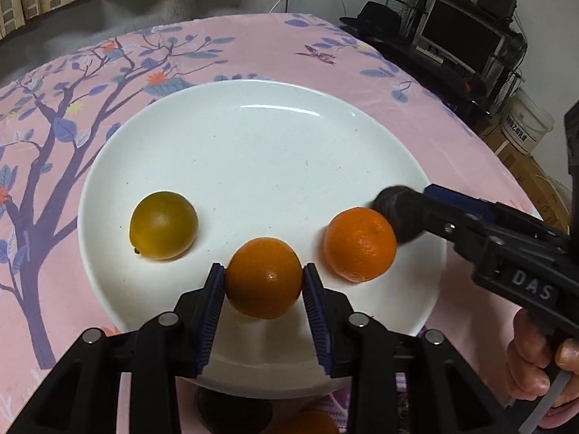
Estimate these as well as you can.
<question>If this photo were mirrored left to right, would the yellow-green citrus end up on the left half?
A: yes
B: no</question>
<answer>B</answer>
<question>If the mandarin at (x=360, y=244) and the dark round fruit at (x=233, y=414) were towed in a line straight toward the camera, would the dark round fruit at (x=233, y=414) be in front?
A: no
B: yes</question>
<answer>B</answer>
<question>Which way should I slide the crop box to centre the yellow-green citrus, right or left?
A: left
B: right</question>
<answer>A</answer>
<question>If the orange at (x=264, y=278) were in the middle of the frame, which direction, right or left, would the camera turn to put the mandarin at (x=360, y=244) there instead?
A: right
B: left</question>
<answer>A</answer>
